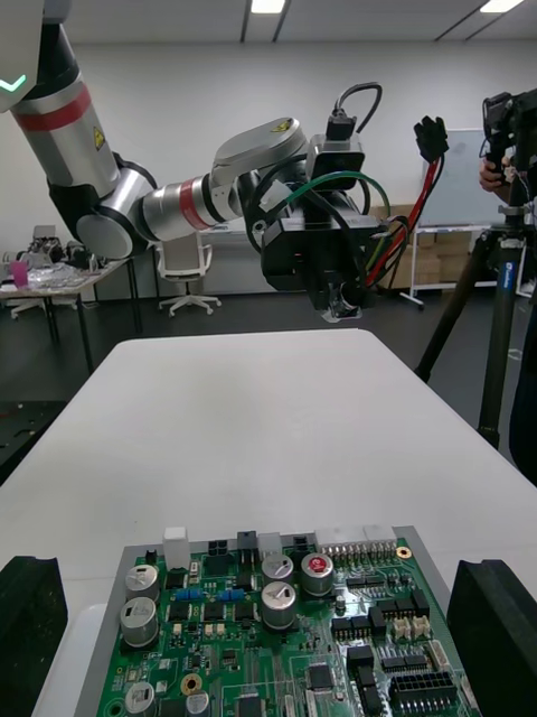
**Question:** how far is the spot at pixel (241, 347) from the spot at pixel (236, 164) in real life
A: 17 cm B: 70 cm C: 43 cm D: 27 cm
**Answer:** B

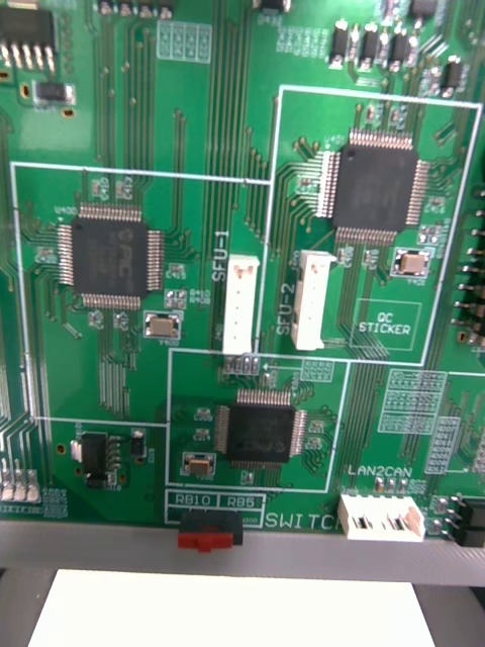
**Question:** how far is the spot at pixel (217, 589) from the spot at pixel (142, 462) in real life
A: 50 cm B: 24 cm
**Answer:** B

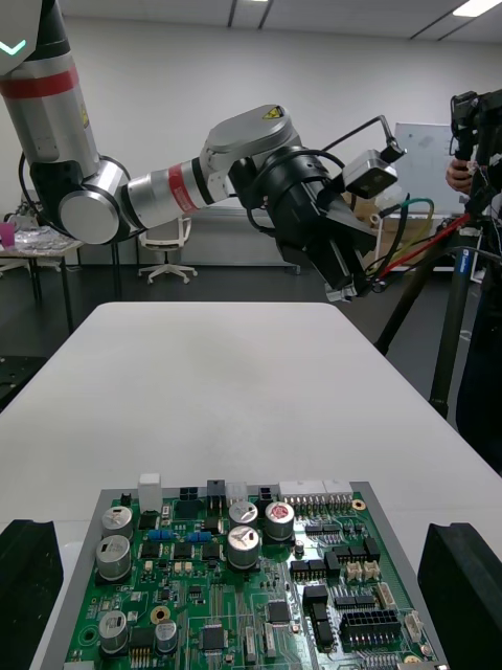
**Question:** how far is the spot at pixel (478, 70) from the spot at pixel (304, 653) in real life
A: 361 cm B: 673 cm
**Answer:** B

